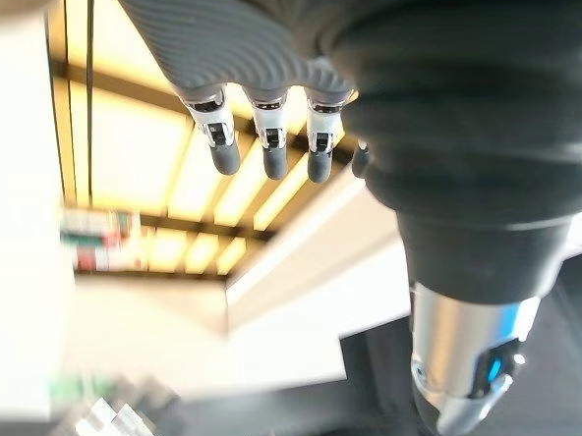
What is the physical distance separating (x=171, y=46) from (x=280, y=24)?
0.03m

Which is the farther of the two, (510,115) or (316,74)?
(316,74)

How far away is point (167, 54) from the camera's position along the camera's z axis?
8.4 cm

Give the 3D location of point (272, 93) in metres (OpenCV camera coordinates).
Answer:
(-0.006, -0.039, 0.101)

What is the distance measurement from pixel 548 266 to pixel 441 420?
5.9 cm

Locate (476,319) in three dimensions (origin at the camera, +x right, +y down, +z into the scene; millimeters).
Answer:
(43, 24, 69)

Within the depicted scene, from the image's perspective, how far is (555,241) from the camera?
5.9 centimetres

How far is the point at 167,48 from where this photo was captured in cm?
8.1

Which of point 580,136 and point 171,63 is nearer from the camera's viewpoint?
point 580,136

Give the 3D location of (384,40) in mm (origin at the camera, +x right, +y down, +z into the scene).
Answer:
(15, -29, 52)

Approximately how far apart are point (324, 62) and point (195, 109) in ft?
0.23

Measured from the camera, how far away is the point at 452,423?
3.51 inches

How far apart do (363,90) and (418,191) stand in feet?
0.07

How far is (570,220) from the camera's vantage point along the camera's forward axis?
0.180ft

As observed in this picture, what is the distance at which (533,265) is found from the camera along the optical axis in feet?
0.20

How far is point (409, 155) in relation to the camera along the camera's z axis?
0.199ft

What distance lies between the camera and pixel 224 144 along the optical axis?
0.16 m

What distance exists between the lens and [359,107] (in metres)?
0.06

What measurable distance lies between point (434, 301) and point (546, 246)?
2.6 cm

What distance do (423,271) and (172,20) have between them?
81 mm

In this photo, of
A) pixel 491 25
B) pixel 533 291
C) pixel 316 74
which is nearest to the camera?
pixel 491 25

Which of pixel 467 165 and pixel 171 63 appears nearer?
pixel 467 165

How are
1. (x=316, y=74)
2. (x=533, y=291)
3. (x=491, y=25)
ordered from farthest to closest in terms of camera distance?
(x=316, y=74) → (x=533, y=291) → (x=491, y=25)
